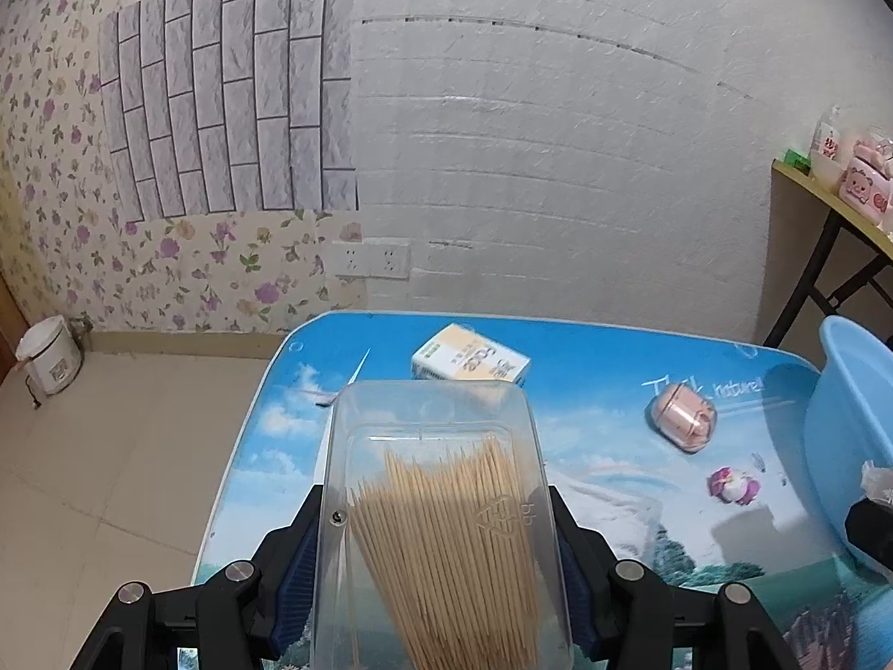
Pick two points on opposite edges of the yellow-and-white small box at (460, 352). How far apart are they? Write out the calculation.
Real span ≈ 6.9 cm
Endpoints: (418, 349), (526, 357)
Apparent span = sqrt((526 - 418)^2 + (357 - 349)^2) = 108 px
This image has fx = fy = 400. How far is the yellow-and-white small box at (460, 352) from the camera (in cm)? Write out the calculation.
Depth = focal length * real span / apparent span = 400 * 6.9 / 108 = 25.6 cm
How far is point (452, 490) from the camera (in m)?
0.114
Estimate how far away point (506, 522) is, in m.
0.106
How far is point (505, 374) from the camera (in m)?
0.238
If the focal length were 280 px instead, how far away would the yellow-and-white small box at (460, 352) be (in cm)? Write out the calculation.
Depth = focal length * real span / apparent span = 280 * 6.9 / 108 = 17.9 cm
